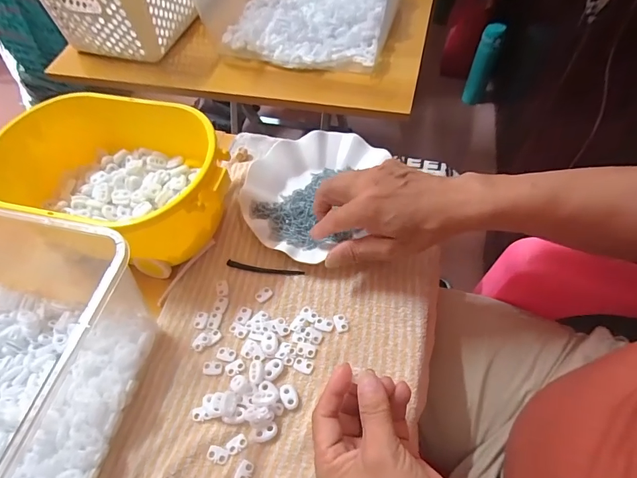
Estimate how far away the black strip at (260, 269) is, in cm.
42.0
